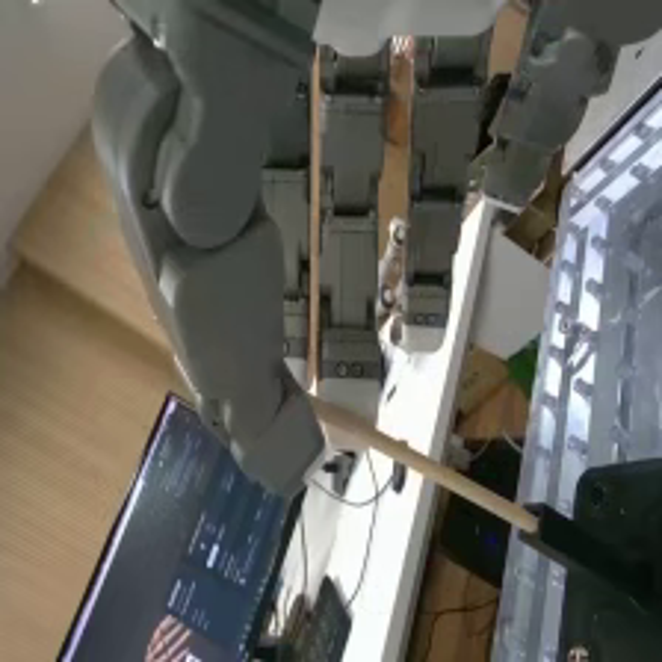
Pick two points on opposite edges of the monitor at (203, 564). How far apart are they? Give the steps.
True span ≈ 33.1 cm
Edges: (112, 526), (273, 593)
Apparent span = √((273 − 112)² + (593 − 526)²) = 174 px
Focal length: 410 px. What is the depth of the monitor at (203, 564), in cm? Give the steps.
Distance from the camera = focal length × true span ÷ apparent span = 410 × 33.1 ÷ 174 = 78.0 cm
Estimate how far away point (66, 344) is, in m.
2.462
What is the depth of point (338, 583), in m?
0.678
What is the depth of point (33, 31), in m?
2.056
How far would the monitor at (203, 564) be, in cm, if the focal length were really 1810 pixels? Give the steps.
Distance from the camera = focal length × true span ÷ apparent span = 1810 × 33.1 ÷ 174 = 344.3 cm
